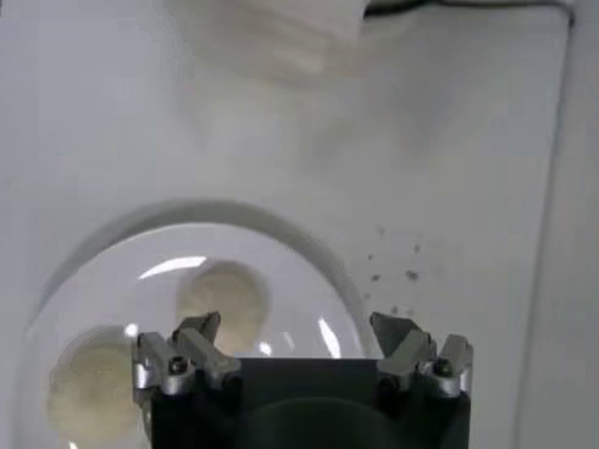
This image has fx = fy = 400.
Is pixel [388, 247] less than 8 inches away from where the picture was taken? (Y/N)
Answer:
N.
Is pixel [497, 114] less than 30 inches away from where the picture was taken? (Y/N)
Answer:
Y.
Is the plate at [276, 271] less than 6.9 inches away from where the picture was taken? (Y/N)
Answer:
N.
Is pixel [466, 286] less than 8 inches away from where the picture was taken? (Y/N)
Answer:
N.
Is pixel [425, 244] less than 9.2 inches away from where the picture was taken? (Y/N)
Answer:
N.
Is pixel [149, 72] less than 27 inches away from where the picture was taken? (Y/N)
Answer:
Y.
